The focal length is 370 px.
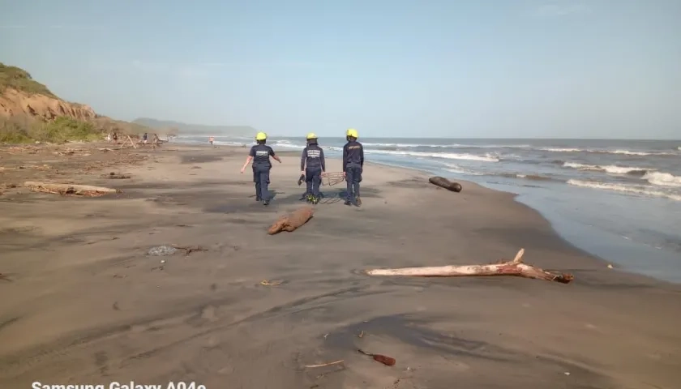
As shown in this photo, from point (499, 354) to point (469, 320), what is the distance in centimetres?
66

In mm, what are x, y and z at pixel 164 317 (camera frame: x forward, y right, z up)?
(3609, -1729, -1210)

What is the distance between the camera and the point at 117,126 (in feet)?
210

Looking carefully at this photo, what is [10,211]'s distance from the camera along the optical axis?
7.29 metres

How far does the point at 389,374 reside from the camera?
2.85m

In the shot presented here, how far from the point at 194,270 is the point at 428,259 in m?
3.55

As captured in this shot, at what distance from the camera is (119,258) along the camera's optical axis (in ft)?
16.9

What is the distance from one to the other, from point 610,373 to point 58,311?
5.05 meters

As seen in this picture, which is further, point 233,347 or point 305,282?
point 305,282

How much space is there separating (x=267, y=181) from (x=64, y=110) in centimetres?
5308

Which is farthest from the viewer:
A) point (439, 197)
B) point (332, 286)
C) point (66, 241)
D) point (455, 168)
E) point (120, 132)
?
point (120, 132)

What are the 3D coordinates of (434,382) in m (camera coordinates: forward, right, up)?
(2.78, 0.71, -1.43)

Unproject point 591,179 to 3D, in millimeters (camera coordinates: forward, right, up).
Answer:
(19562, 13397, 801)

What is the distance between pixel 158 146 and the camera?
39.5m

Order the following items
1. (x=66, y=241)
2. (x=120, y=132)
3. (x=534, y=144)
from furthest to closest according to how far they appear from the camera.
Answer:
(x=534, y=144), (x=120, y=132), (x=66, y=241)

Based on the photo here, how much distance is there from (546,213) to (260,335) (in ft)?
33.8

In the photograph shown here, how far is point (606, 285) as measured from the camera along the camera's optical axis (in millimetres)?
5262

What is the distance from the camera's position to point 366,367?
9.57 feet

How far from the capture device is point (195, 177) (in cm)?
1520

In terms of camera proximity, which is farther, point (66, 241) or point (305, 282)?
point (66, 241)

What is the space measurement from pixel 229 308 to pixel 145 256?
2.20 m

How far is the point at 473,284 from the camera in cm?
499

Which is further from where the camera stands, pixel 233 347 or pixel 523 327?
pixel 523 327
